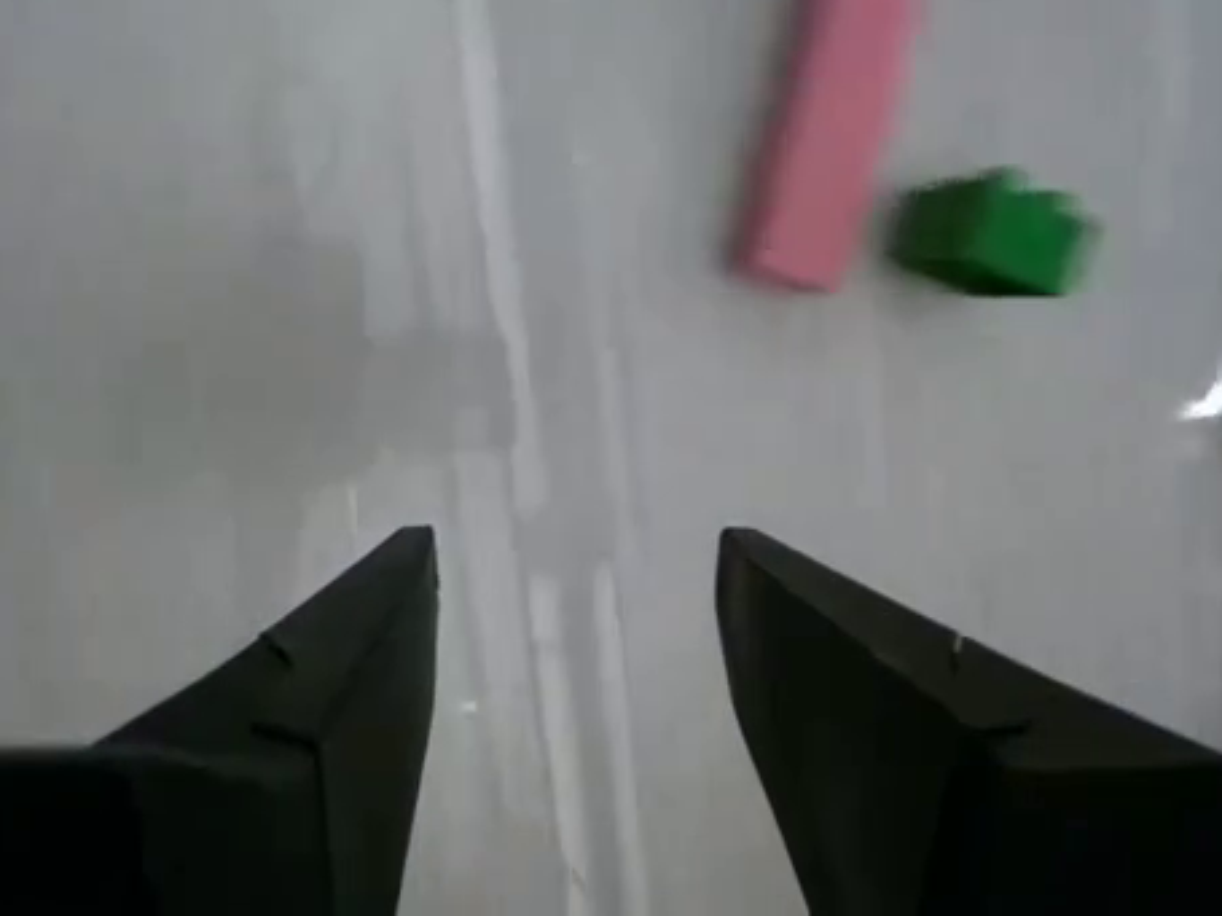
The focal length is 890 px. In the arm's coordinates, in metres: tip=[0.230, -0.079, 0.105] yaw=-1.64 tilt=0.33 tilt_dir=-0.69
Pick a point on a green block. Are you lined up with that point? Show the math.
Green block: pixel (995, 232)
Where the gripper would land: (438, 470)
Offset right in the picture ≈ 0.125 m
Offset up in the picture ≈ 0.057 m
Picture right, in the arm's axes = (cos(yaw), sin(yaw)) = (cos(-1.64), sin(-1.64)) = (-0.069, -0.998)
Picture up, in the arm's axes = (-sin(yaw), cos(yaw)) = (0.998, -0.069)
Move = offset right × picture right + offset up × picture up = 0.125 × (-0.069, -0.998) + 0.057 × (0.998, -0.069) = (0.048, -0.129) m
New position = tip + move = (0.230, -0.079) + (0.048, -0.129) = (0.278, -0.208) m
Distance to move = √(0.048² + (-0.129)²) = 0.138 m
Lined up (within 0.02 m)? 0.138 ≥ 0.02, so no
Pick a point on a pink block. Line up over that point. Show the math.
Pink block: pixel (828, 124)
Where the gripper would land: (438, 470)
Offset right in the picture ≈ 0.092 m
Offset up in the picture ≈ 0.084 m
Picture right, in the arm's axes = (cos(yaw), sin(yaw)) = (cos(-1.64), sin(-1.64)) = (-0.069, -0.998)
Picture up, in the arm's axes = (-sin(yaw), cos(yaw)) = (0.998, -0.069)
Move = offset right × picture right + offset up × picture up = 0.092 × (-0.069, -0.998) + 0.084 × (0.998, -0.069) = (0.077, -0.098) m
New position = tip + move = (0.230, -0.079) + (0.077, -0.098) = (0.307, -0.177) m
Distance to move = √(0.077² + (-0.098)²) = 0.125 m
Lined up before the move (within 0.02 m)? 0.125 ≥ 0.02, so no
